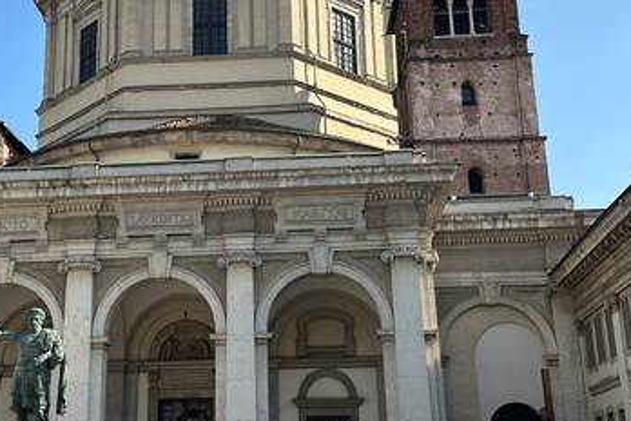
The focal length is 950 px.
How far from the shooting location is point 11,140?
44865 mm

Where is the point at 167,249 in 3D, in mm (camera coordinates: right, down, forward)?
(-4415, 1158, 28010)

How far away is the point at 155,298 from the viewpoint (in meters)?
31.1

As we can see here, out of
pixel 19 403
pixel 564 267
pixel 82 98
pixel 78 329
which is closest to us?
pixel 19 403

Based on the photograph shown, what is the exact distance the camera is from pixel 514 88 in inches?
1651

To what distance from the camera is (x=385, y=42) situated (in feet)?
135

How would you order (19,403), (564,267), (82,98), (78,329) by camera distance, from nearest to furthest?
(19,403)
(78,329)
(564,267)
(82,98)

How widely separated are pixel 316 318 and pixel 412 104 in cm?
1305

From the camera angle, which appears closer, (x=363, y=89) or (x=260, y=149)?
(x=260, y=149)

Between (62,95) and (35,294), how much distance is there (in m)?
12.1

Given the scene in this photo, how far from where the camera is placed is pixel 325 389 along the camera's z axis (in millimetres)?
32173

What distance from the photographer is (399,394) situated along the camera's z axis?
2641cm

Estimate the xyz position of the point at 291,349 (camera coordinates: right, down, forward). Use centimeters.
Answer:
(-86, 475, 3245)

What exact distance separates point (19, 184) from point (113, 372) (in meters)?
7.40

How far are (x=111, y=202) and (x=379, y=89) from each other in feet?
49.5

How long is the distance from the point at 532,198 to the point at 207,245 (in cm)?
1328

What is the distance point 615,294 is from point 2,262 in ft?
61.8

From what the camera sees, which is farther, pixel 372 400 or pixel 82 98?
pixel 82 98

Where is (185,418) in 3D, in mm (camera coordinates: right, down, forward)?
(-4472, 7144, 32286)

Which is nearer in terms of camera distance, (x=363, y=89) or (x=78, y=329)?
(x=78, y=329)

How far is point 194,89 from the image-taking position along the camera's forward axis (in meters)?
36.3

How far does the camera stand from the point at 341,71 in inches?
1502

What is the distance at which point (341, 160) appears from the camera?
2893 cm
